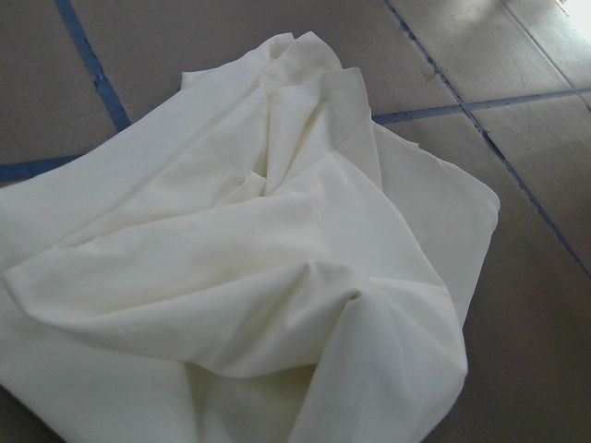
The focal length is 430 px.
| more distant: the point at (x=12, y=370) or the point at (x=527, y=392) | The point at (x=527, y=392). |
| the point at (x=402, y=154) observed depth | 38 centimetres. |
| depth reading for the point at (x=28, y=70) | 25 centimetres. |
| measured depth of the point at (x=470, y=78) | 56 centimetres. |
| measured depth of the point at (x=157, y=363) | 19 centimetres. |
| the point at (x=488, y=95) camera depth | 56 centimetres. |
